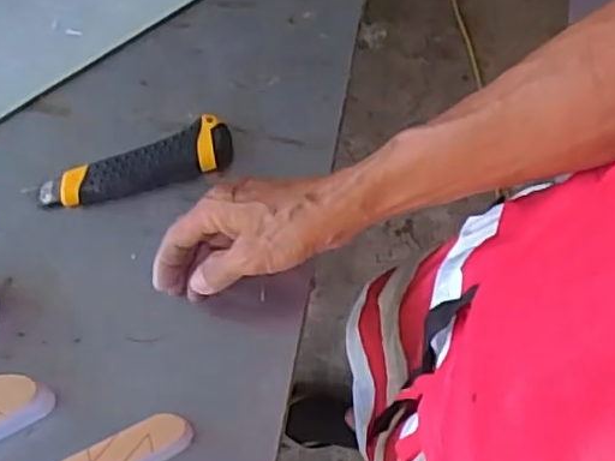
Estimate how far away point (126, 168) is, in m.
0.571
